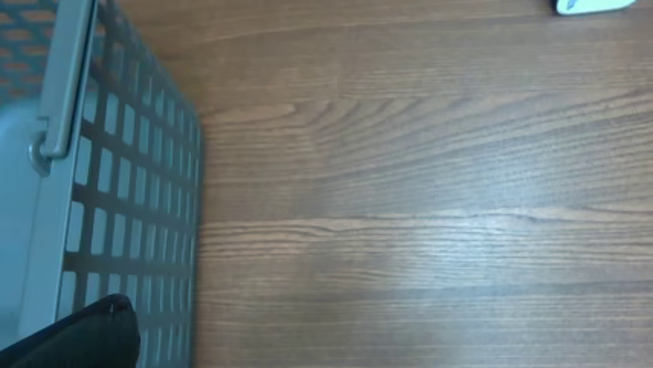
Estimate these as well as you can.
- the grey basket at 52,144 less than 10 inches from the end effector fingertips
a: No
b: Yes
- b
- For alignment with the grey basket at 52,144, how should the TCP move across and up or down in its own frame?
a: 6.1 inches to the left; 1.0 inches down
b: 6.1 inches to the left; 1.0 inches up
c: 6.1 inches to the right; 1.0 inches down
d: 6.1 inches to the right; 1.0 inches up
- a
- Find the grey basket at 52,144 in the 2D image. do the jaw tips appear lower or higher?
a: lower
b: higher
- a
